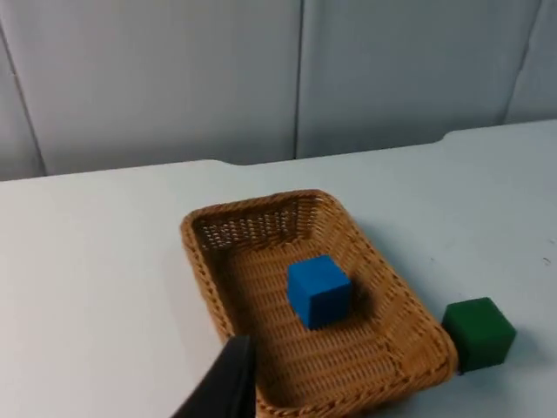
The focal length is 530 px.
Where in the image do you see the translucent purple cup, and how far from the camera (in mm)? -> not in the image
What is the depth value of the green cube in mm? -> about 522mm
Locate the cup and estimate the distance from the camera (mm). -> not in view
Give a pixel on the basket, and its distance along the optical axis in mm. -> 253,206, 649mm
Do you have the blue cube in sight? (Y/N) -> Y
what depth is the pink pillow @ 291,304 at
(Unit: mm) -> not in this picture
